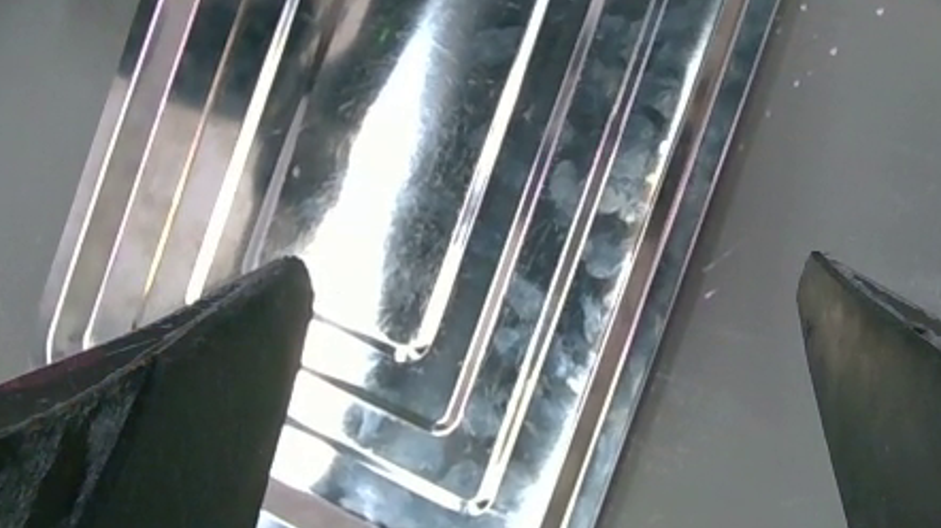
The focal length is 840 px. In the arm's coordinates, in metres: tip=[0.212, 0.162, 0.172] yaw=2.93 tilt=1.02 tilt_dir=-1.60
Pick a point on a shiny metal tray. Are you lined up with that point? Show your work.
Shiny metal tray: pixel (454, 18)
Going straight down, the gripper lands at: (676, 274)
Gap right in the picture: about -0.088 m
Gap up in the picture: about 0.100 m
Picture right, in the arm's axes = (cos(yaw), sin(yaw)) = (cos(2.93), sin(2.93)) = (-0.978, 0.210)
Picture up, in the arm's axes = (-sin(yaw), cos(yaw)) = (-0.210, -0.978)
Move = gap right * picture right + gap up * picture up = -0.088 * (-0.978, 0.210) + 0.100 * (-0.210, -0.978) = (0.065, -0.116) m
New position = tip + move = (0.212, 0.162) + (0.065, -0.116) = (0.277, 0.046) m
Length of the move = sqrt(0.065^2 + (-0.116)^2) = 0.133 m
Lined up (within 0.02 m)? 0.133 >= 0.02, so no
